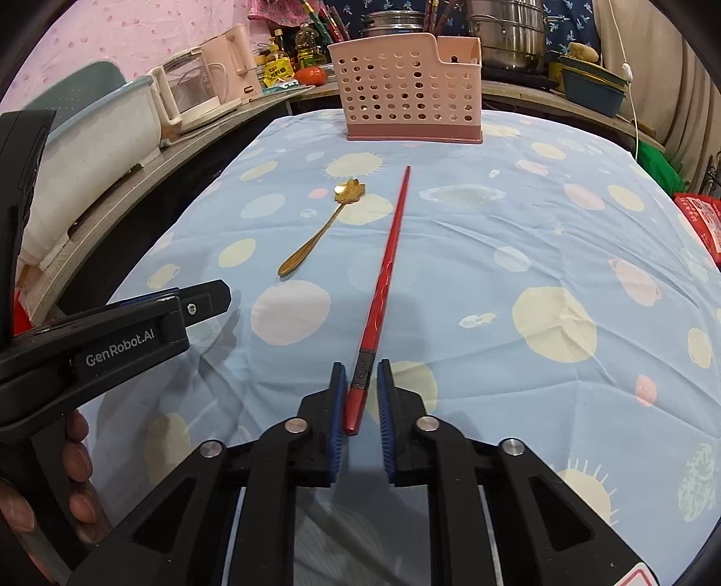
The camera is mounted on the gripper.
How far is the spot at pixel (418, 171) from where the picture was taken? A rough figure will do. 25 cm
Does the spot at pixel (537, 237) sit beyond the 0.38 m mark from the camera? No
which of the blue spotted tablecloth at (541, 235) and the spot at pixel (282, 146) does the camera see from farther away The spot at pixel (282, 146)
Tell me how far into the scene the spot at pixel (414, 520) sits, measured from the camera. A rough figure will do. 8 cm
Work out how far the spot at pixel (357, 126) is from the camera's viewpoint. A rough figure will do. 33 cm
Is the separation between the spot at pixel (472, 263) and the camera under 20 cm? Yes
